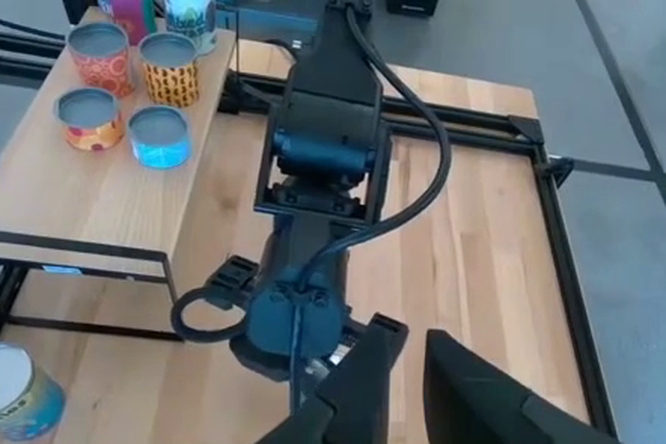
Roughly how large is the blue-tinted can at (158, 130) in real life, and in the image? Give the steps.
True size: about 7.0 cm
Opposite edges: (156, 105), (162, 168)
Size in pixels = sqrt((162 - 156)^2 + (168 - 105)^2) = 63 px
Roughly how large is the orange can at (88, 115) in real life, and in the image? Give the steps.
True size: about 6.7 cm
Opposite edges: (80, 89), (100, 149)
Size in pixels = sqrt((100 - 80)^2 + (149 - 89)^2) = 63 px
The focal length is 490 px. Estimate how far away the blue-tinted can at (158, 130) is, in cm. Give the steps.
Depth = focal length * true size / size in pixels = 490 * 7.0 / 63 = 54.4 cm
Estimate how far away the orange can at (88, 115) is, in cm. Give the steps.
Depth = focal length * true size / size in pixels = 490 * 6.7 / 63 = 52.1 cm
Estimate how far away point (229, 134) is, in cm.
77.7
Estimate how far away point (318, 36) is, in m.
0.331
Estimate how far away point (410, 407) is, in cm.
58.8
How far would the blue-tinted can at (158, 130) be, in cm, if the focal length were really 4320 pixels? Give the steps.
Depth = focal length * true size / size in pixels = 4320 * 7.0 / 63 = 480.0 cm
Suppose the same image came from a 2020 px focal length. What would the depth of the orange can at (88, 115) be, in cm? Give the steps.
Depth = focal length * true size / size in pixels = 2020 * 6.7 / 63 = 214.8 cm
